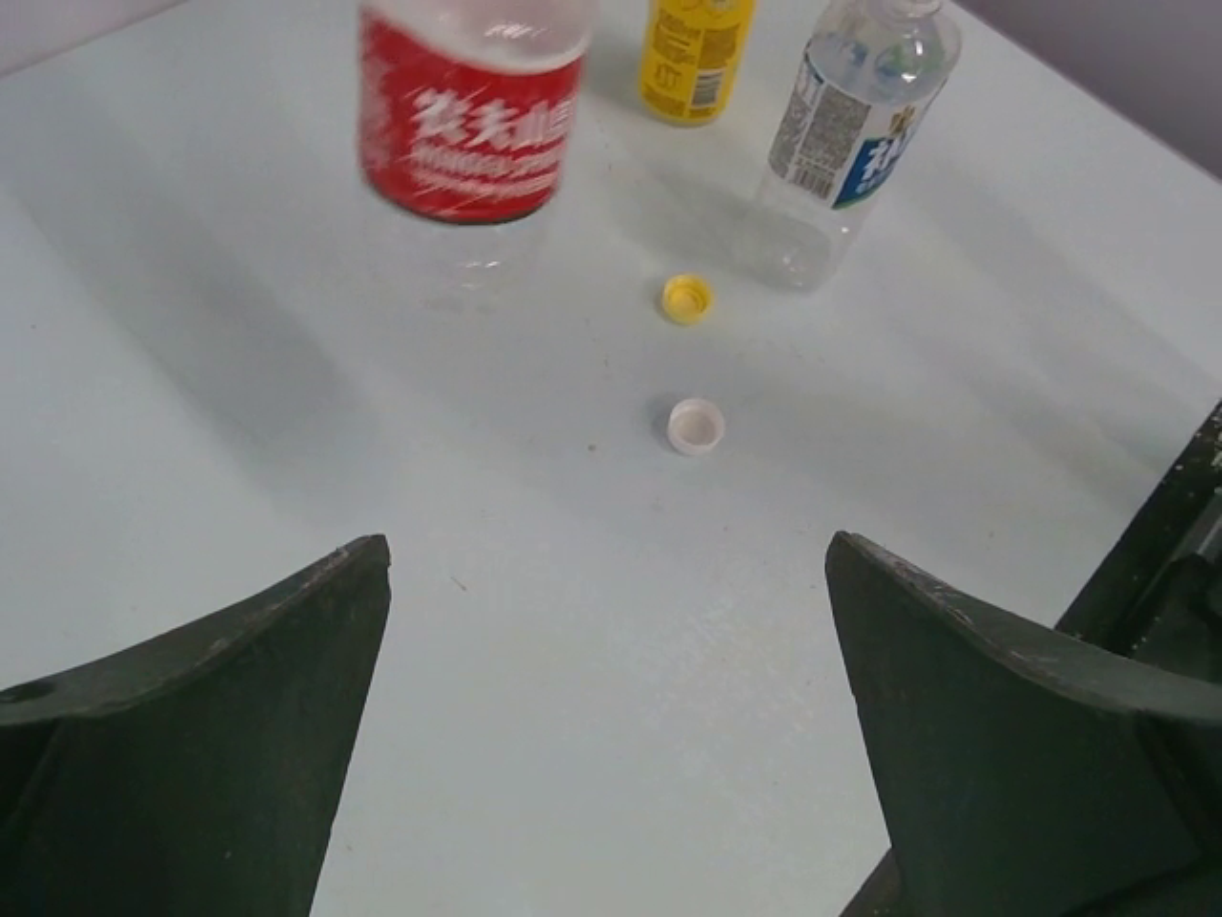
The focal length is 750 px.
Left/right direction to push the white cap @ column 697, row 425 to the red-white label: left.
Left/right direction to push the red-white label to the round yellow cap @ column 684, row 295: right.
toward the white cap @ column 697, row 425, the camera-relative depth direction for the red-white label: farther
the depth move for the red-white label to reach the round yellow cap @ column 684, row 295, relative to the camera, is farther
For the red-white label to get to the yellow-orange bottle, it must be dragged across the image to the right.
